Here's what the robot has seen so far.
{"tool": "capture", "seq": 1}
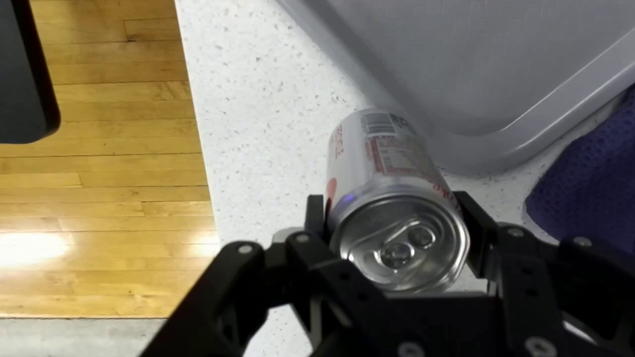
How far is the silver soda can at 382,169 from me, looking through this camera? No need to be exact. Looks like 151 mm.
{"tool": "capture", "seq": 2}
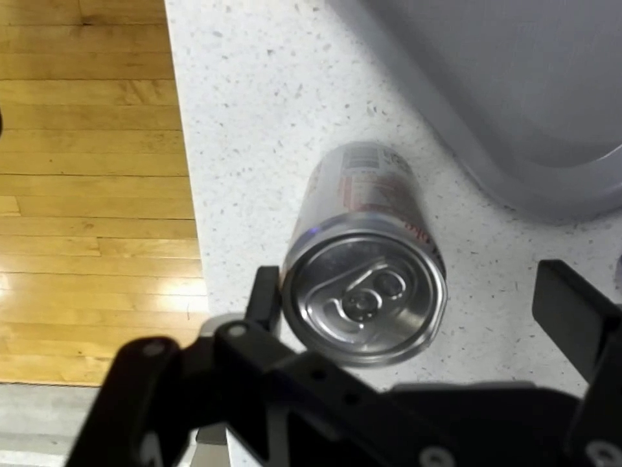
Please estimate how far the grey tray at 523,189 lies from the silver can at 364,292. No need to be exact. Roughly 123 mm in a straight line.
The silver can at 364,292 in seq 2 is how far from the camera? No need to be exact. I'd say 152 mm.
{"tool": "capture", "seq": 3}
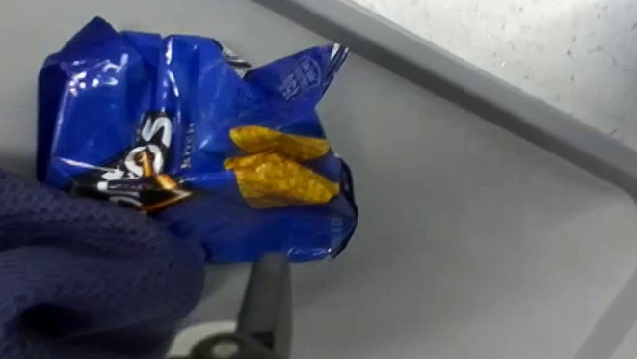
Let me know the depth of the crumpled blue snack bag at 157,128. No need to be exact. Roughly 273 mm.
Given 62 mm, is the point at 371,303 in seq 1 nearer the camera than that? No
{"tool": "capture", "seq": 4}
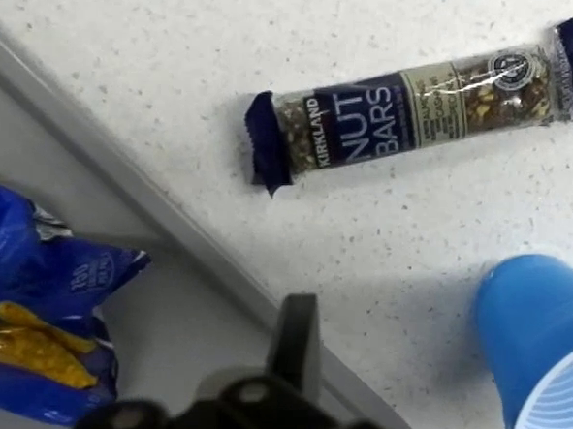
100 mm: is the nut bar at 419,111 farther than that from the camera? Yes
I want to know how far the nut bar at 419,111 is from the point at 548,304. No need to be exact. The distance is about 99 mm.
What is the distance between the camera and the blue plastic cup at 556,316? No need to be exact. Roughly 267 mm from the viewpoint.
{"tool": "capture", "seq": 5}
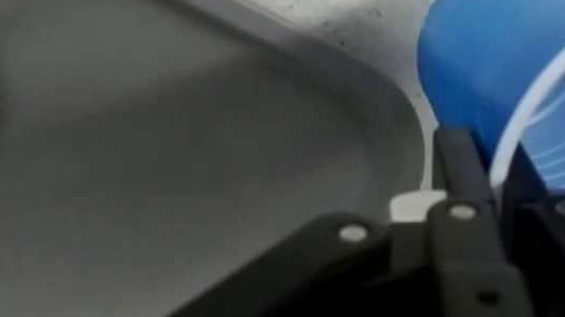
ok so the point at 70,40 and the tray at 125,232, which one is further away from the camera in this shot The tray at 125,232 sits farther back.
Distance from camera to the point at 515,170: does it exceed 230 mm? No
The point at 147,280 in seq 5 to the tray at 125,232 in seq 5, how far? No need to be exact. The distance is about 28 mm.
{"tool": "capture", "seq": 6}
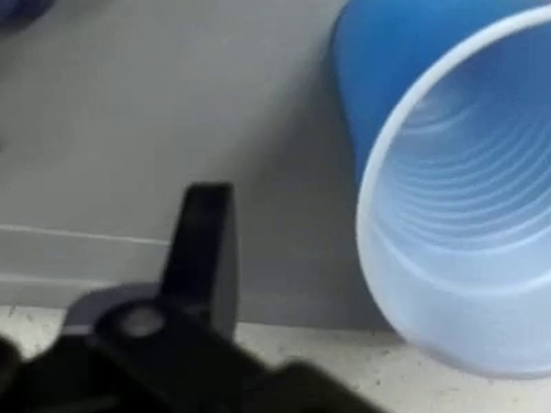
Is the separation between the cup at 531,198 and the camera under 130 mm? No
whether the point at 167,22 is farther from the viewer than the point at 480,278 Yes
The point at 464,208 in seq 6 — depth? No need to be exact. 294 mm.
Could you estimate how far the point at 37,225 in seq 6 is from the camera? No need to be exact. Its depth is about 341 mm.
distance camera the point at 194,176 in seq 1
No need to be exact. 1220 mm.
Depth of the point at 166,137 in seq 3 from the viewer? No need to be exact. 273 mm from the camera.
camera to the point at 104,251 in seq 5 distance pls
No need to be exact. Around 350 mm.
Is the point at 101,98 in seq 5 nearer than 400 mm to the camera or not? Yes
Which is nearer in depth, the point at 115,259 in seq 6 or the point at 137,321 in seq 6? The point at 137,321 in seq 6 is closer.
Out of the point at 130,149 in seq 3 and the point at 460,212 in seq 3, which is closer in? The point at 130,149 in seq 3, by the look of it.
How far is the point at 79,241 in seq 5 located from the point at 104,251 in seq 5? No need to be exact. approx 12 mm
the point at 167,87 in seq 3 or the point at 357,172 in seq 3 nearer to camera The point at 167,87 in seq 3 is in front.
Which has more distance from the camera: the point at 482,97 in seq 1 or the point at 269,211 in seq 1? I think the point at 269,211 in seq 1.
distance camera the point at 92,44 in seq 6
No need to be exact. Depth: 315 mm.
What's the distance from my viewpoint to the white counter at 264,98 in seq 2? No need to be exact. The white counter at 264,98 in seq 2 sits about 230 mm away.
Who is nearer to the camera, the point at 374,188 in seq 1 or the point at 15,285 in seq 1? It looks like the point at 374,188 in seq 1 is nearer.
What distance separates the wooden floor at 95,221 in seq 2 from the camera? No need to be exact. It's roughly 1271 mm from the lens.
